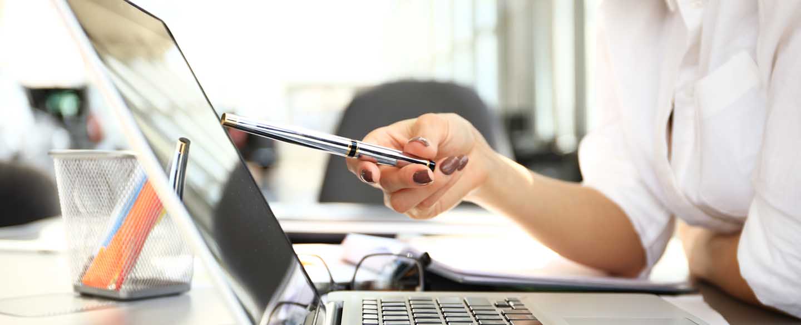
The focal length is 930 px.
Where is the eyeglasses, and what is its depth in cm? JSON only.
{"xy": [382, 272], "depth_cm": 72.0}
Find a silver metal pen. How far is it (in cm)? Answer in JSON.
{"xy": [324, 142], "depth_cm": 62.6}
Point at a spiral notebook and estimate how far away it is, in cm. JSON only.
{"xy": [520, 262], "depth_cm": 84.1}
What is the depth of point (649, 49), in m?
0.899
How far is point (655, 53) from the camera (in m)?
0.900
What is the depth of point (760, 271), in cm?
67.8
